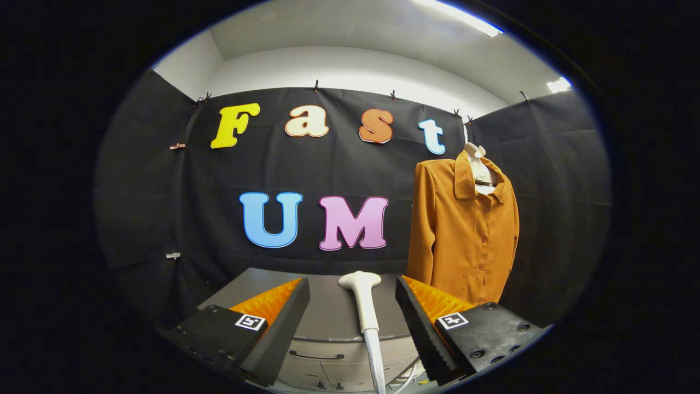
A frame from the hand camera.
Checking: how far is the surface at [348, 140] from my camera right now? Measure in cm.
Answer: about 91.1 centimeters
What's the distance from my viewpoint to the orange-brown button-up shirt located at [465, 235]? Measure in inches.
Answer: about 15.3 inches
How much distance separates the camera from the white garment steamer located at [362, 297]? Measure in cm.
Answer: about 32.3 centimeters
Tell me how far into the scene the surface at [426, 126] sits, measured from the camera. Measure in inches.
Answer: about 41.1 inches
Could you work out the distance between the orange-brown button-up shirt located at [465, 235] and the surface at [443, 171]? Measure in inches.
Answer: about 7.8 inches
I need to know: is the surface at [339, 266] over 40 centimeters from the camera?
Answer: yes
